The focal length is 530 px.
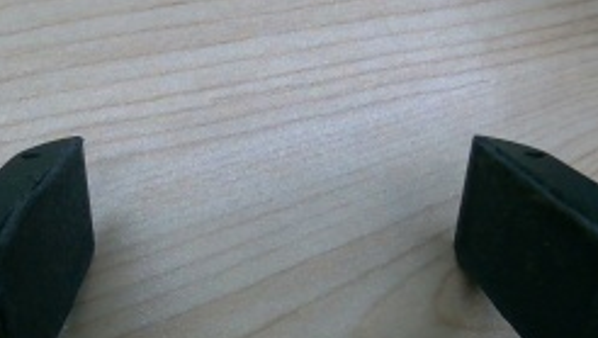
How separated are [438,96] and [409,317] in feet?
0.167

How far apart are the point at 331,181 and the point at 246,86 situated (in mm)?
29

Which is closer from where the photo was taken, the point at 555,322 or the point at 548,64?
the point at 555,322

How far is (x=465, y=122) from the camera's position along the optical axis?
120mm

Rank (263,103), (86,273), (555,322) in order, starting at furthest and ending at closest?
(263,103) → (86,273) → (555,322)

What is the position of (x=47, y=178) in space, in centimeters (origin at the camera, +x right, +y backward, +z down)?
(-3.6, -7.2, 0.1)

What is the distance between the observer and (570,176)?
3.17 inches

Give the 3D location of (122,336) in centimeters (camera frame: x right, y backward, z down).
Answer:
(-3.2, -9.1, 3.0)

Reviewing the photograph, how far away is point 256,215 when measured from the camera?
0.345 ft

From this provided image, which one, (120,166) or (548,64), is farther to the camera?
(548,64)

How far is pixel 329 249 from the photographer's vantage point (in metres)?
0.103

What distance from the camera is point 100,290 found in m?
0.095

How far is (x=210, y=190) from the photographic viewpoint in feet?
0.349

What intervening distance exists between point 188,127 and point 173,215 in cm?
2.0

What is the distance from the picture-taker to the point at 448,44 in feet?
0.426

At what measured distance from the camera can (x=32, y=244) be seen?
0.219ft

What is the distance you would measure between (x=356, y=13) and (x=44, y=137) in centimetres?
7.8

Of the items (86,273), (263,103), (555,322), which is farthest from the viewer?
(263,103)

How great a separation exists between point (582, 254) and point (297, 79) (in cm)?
7.0

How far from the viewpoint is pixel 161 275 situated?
0.097m

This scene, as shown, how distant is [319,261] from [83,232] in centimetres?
4.4

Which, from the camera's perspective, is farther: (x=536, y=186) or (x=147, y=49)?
(x=147, y=49)

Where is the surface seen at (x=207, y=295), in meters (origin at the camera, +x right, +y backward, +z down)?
(-0.017, -0.097, 0.024)
